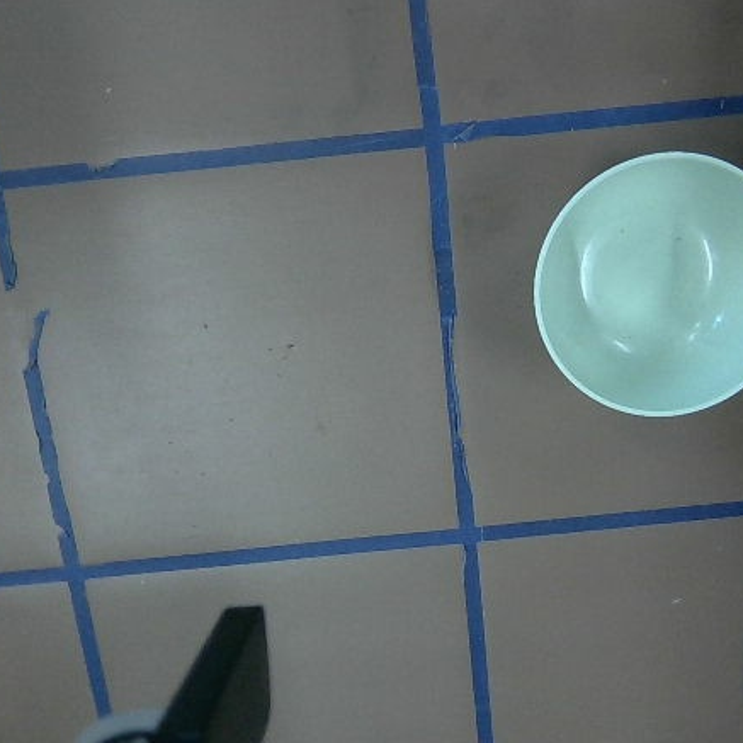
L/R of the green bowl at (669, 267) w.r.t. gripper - right
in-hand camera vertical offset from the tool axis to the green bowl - 63 millimeters up
